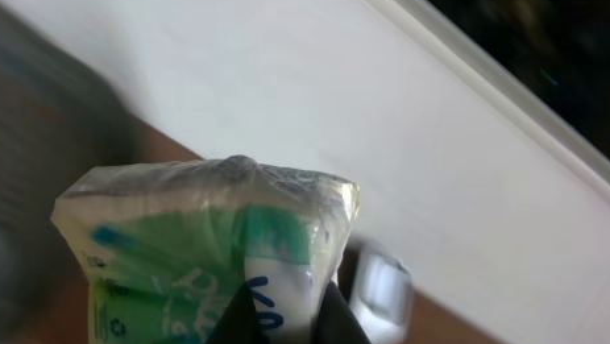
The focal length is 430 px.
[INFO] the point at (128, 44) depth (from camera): 541 millimeters
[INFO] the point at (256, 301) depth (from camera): 78 millimeters
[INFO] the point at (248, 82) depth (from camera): 549 millimeters
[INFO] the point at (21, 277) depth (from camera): 433 millimeters
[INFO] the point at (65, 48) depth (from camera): 561 millimeters
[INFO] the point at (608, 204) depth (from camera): 591 millimeters
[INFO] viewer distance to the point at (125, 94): 601 millimeters
